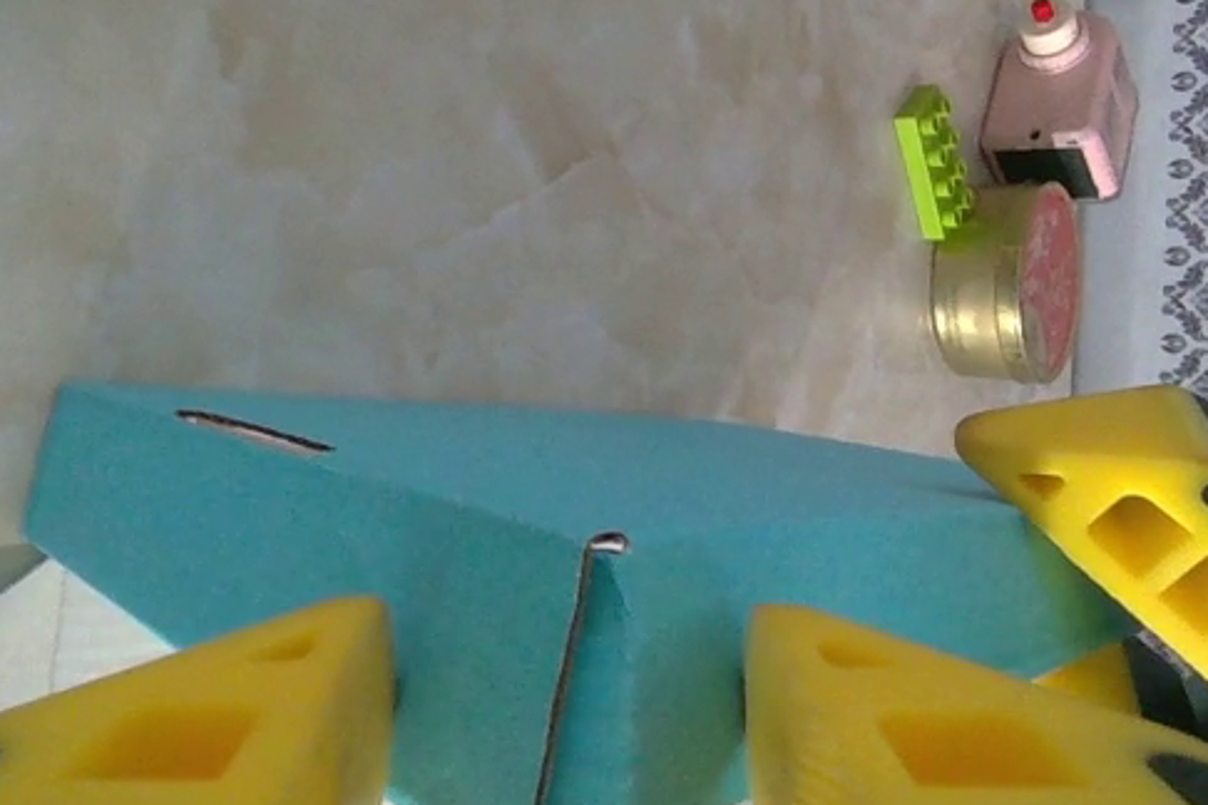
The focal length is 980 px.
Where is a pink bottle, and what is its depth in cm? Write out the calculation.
Pixel: (1062, 105)
Edges: (997, 67), (1131, 81)
Size in the image = √((1131 − 997)² + (81 − 67)²) = 135 px
Real size ≈ 6.4 cm
Distance from the camera = focal length × real size ÷ size in the image = 980 × 6.4 ÷ 135 = 46.5 cm
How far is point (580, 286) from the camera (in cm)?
27.6
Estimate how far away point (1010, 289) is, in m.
0.438
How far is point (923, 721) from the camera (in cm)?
7.1
